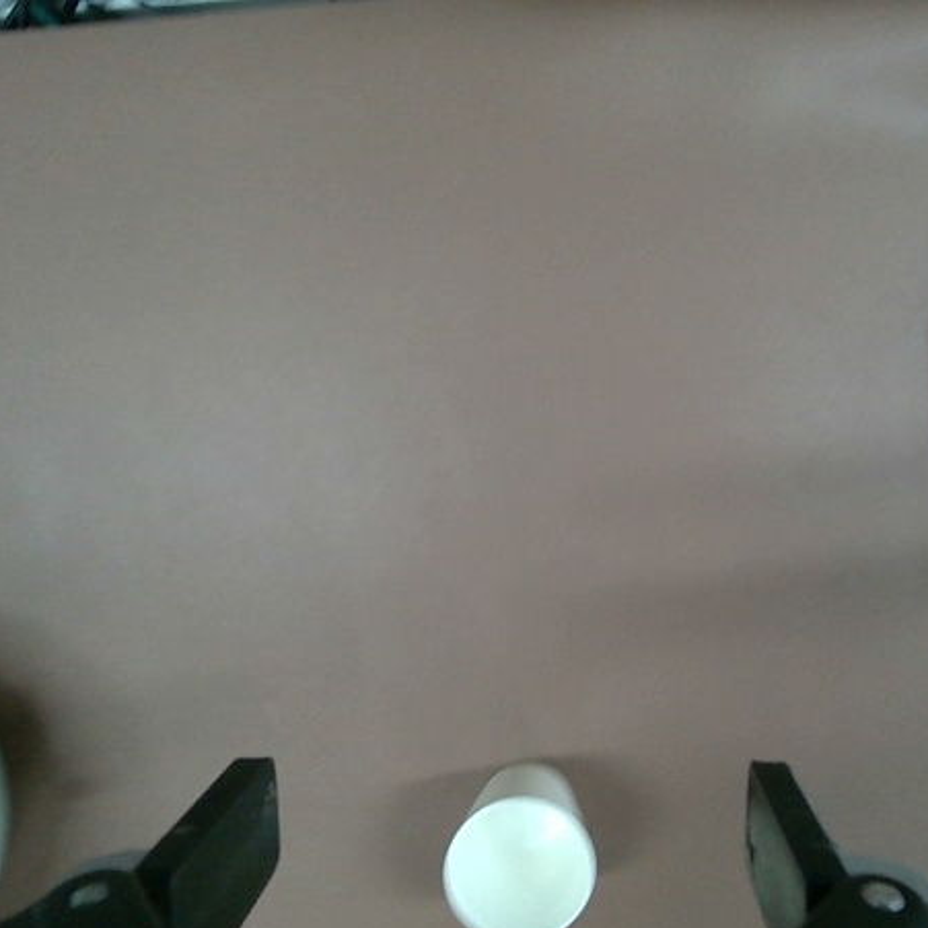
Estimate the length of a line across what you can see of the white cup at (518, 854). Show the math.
True span ≈ 7.5 cm
Edge pixels: (465, 822), (590, 898)
Span in pixels = √((590 − 465)² + (898 − 822)²) = 146 px
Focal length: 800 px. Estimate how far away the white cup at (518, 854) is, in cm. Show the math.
Depth = focal length × true span ÷ span in pixels = 800 × 7.5 ÷ 146 = 41.1 cm
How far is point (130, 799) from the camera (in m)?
0.49
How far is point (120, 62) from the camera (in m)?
0.47
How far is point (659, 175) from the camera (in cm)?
48.9
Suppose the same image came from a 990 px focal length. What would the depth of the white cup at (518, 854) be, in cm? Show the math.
Depth = focal length × true span ÷ span in pixels = 990 × 7.5 ÷ 146 = 50.9 cm
